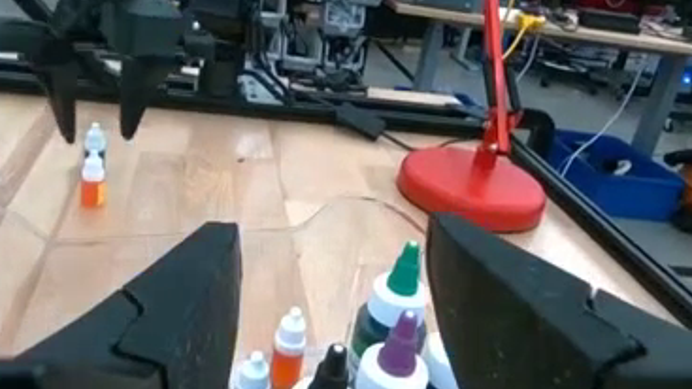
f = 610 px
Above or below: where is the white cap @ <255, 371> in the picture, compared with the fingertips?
The white cap @ <255, 371> appears below the fingertips in the picture.
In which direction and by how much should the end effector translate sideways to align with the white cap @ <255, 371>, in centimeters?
That's 2.2 cm left.
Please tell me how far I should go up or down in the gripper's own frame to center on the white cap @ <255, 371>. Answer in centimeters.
It's 16.3 cm down.
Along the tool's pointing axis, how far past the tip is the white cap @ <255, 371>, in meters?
Roughly 0.147 m ahead of the tips.
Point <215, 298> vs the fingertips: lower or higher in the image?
In the image, point <215, 298> appears lower than the fingertips.
